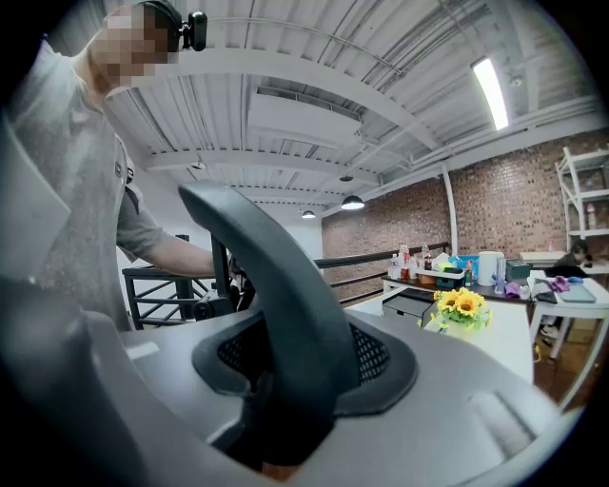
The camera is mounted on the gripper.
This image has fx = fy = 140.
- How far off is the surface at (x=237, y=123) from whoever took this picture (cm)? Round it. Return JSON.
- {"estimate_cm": 171}
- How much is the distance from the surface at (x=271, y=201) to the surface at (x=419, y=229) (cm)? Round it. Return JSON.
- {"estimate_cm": 512}
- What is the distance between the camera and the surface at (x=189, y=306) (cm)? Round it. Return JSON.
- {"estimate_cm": 142}
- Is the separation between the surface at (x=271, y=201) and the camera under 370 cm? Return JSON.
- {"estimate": false}
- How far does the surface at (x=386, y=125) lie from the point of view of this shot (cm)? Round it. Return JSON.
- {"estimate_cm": 180}
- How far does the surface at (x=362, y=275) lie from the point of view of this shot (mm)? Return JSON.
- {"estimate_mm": 4666}
